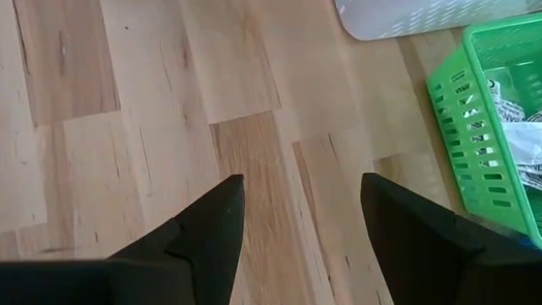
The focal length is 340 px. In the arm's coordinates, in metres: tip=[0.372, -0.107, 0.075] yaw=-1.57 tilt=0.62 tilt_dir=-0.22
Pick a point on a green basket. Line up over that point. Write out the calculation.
Green basket: pixel (477, 149)
Going straight down, the gripper lands at: (272, 196)
Error right in the image ≈ 0.106 m
Error up in the image ≈ 0.024 m
Image right, in the arm's axes = (cos(yaw), sin(yaw)) = (cos(-1.57), sin(-1.57)) = (0.001, -1.000)
Image up, in the arm's axes = (-sin(yaw), cos(yaw)) = (1.000, 0.001)
Move = error right × image right + error up × image up = 0.106 × (0.001, -1.000) + 0.024 × (1.000, 0.001) = (0.024, -0.106) m
Goal = tip + move = (0.372, -0.107) + (0.024, -0.106) = (0.396, -0.213) m
Length of the move = √(0.024² + (-0.106)²) = 0.109 m
Lined up before the move (within 0.02 m)? 0.109 ≥ 0.02, so no
